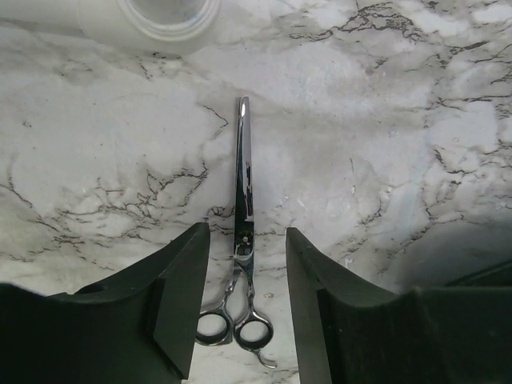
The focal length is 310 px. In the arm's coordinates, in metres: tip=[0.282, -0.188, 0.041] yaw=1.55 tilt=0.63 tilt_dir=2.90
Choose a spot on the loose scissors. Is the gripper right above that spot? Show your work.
Loose scissors: at (243, 200)
Spot straight below the gripper: (239, 220)
Gap right in the image: about 0.003 m
Gap up in the image: about 0.011 m
Image right, in the arm's axes = (cos(yaw), sin(yaw)) = (cos(1.55), sin(1.55)) = (0.021, 1.000)
Image up, in the arm's axes = (-sin(yaw), cos(yaw)) = (-1.000, 0.021)
Move = gap right * image right + gap up * image up = 0.003 * (0.021, 1.000) + 0.011 * (-1.000, 0.021) = (-0.011, 0.003) m
Goal = tip + move = (0.282, -0.188) + (-0.011, 0.003) = (0.271, -0.185) m
Distance to move = sqrt((-0.011)^2 + 0.003^2) = 0.011 m
Lined up (within 0.02 m)? 0.011 < 0.02, so yes
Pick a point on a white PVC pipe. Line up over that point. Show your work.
White PVC pipe: at (168, 20)
Spot straight below the gripper: (239, 220)
Gap right in the image: about -0.030 m
Gap up in the image: about 0.096 m
Image right, in the arm's axes = (cos(yaw), sin(yaw)) = (cos(1.55), sin(1.55)) = (0.021, 1.000)
Image up, in the arm's axes = (-sin(yaw), cos(yaw)) = (-1.000, 0.021)
Move = gap right * image right + gap up * image up = -0.030 * (0.021, 1.000) + 0.096 * (-1.000, 0.021) = (-0.097, -0.028) m
Goal = tip + move = (0.282, -0.188) + (-0.097, -0.028) = (0.185, -0.216) m
Distance to move = sqrt((-0.097)^2 + (-0.028)^2) = 0.101 m
Lined up before the move (within 0.02 m)? 0.101 >= 0.02, so no
